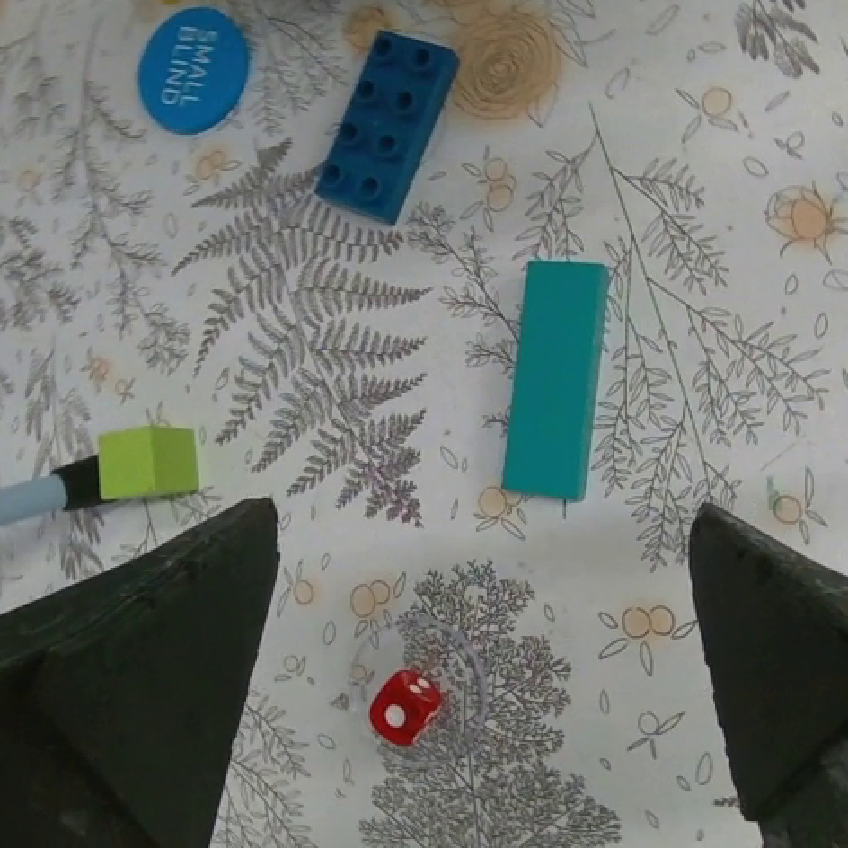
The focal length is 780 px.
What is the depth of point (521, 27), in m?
0.271
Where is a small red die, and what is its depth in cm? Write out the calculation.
Location: (408, 703)
Edges: (381, 735), (426, 679)
Apparent size = sqrt((426 - 381)**2 + (735 - 679)**2) = 72 px
Real size ~ 2.2 cm
Distance from the camera = focal length * real size / apparent size = 780 * 2.2 / 72 = 23.8 cm
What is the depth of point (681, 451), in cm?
24.6
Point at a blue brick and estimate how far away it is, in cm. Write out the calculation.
Location: (408, 74)
Edges: (354, 210), (421, 41)
Apparent size = sqrt((421 - 354)**2 + (210 - 41)**2) = 182 px
Real size ~ 6.3 cm
Distance from the camera = focal length * real size / apparent size = 780 * 6.3 / 182 = 27.0 cm
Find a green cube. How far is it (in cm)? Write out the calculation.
Location: (150, 460)
Edges: (145, 428), (150, 496)
Apparent size = sqrt((150 - 145)**2 + (496 - 428)**2) = 68 px
Real size ~ 2.5 cm
Distance from the camera = focal length * real size / apparent size = 780 * 2.5 / 68 = 28.7 cm
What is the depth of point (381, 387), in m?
0.278
